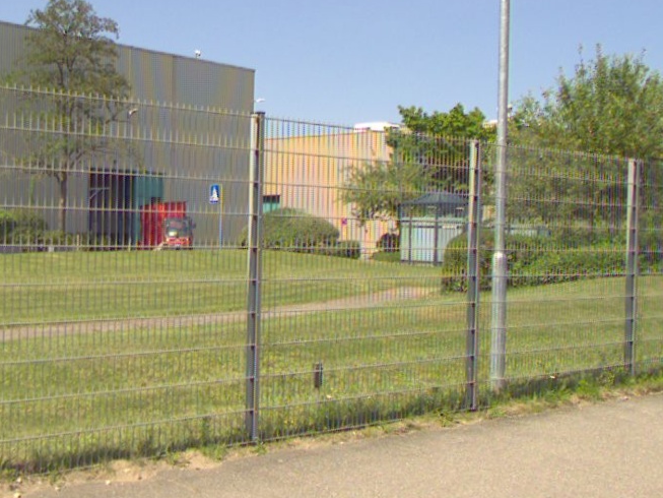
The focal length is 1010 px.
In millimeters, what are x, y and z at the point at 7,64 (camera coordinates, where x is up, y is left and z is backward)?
(9675, 17340, -52447)

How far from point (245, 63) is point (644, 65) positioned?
1847 inches

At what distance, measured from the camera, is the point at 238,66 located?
225 feet

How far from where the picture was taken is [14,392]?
6954mm

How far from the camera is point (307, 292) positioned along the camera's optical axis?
2103cm

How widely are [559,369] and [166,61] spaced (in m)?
55.9

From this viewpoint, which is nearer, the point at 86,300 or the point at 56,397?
the point at 56,397

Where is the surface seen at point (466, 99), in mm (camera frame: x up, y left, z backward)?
(6672, -5860, -49844)

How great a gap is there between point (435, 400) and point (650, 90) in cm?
1731

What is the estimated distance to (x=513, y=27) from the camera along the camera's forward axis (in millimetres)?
8984

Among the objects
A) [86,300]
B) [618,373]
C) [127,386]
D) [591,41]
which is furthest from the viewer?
[591,41]

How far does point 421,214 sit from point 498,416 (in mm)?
1630

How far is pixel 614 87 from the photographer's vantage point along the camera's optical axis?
2279 cm

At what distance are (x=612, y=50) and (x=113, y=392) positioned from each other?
19851 millimetres

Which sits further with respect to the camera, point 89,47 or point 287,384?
point 89,47

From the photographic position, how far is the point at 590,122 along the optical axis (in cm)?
2304

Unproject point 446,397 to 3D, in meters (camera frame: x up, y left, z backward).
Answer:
(-1.10, -0.82, -8.23)

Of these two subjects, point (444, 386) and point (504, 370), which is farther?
point (504, 370)

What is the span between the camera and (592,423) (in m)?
8.19

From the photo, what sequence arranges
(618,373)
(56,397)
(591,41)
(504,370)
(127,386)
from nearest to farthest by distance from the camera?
(56,397) < (127,386) < (504,370) < (618,373) < (591,41)

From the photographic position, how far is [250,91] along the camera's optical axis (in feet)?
229

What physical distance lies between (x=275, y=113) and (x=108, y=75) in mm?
43678

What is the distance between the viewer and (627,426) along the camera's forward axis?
8.18m
